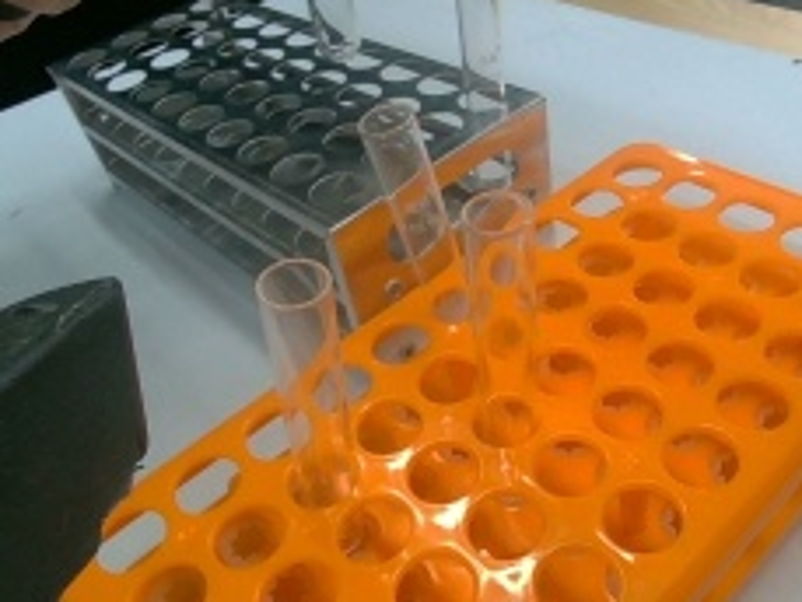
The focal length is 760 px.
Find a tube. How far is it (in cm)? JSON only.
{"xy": [295, 281], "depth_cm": 15.5}
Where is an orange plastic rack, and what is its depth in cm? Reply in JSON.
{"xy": [495, 596], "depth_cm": 16.6}
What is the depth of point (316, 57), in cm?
33.3
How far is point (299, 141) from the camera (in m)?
0.281
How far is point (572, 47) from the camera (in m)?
0.471
